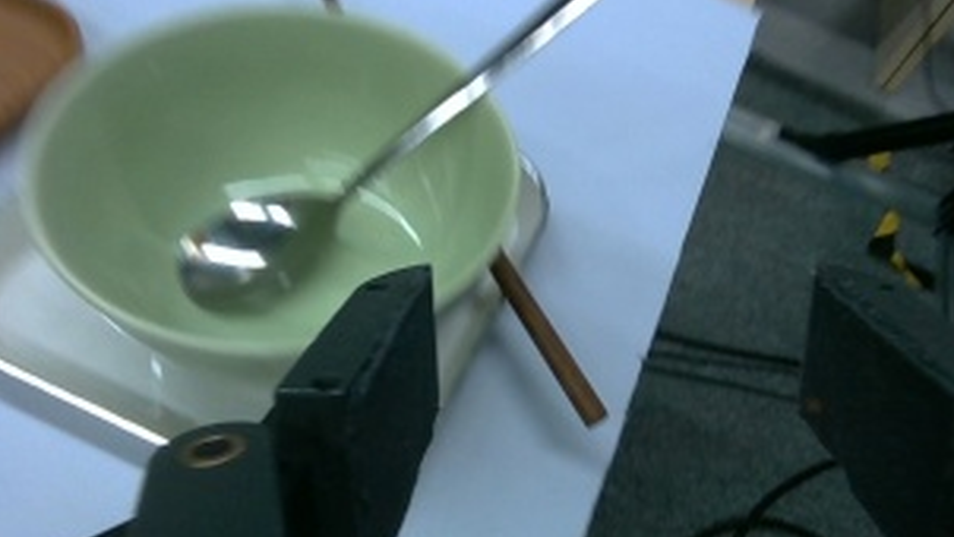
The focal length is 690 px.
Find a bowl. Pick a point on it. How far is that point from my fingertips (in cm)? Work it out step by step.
Where the fingertips would meet: pixel (617, 323), depth ≈ 11.2 cm
Bowl: pixel (241, 105), depth ≈ 21.5 cm
Forward = object depth − fingertip depth = 21.5 − 11.2 = 10.3 cm
Right of the fingertips ≈ -11.0 cm
Down from the fingertips ≈ -6.1 cm
Straight-line distance = √(forward² + right² + down²) = √(10.3² + (-11.0)² + (-6.1)²) = 16.3 cm
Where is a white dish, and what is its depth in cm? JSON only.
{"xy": [1, 304], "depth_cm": 20.2}
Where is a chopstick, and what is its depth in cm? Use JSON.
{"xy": [557, 358], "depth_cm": 20.8}
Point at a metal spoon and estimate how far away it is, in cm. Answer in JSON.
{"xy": [251, 247], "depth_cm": 20.9}
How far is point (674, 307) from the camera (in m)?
1.045
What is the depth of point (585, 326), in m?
0.247
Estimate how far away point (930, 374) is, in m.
0.070
